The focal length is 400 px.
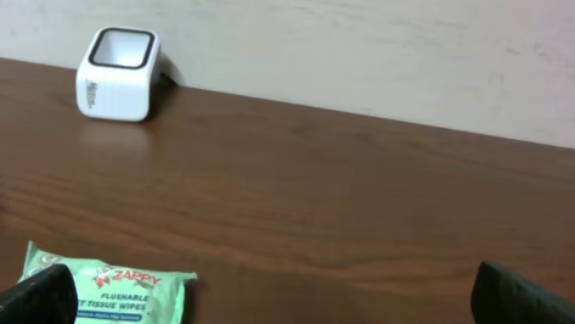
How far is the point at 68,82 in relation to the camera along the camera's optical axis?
1.829 ft

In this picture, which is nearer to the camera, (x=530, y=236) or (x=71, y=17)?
(x=530, y=236)

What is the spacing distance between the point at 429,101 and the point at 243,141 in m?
0.30

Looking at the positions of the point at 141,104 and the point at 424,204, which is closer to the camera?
the point at 424,204

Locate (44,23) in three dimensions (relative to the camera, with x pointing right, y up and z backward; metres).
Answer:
(-0.367, 0.208, -0.571)

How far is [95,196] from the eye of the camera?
36.0 centimetres

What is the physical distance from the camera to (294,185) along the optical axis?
0.42 metres

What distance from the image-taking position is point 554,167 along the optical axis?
22.04 inches

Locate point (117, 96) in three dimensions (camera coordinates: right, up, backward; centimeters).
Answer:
(-20.6, 7.9, -46.5)

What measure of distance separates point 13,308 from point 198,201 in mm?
308

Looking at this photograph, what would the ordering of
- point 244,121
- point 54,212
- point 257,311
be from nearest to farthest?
point 257,311 → point 54,212 → point 244,121

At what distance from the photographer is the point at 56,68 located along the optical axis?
1.944 ft

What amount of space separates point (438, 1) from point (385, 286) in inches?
15.67

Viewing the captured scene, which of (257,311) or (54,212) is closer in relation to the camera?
(257,311)

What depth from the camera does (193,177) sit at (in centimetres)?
41.1

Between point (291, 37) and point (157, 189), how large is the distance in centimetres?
30.4

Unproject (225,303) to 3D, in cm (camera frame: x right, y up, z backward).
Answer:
(-4.5, -10.2, -28.3)

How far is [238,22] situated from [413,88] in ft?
0.90

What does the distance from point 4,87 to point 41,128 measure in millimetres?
138

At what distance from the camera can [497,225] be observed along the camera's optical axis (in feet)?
1.37

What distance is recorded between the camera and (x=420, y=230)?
391 mm

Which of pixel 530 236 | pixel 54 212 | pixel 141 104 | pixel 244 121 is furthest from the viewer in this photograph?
pixel 244 121

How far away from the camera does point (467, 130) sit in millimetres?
623
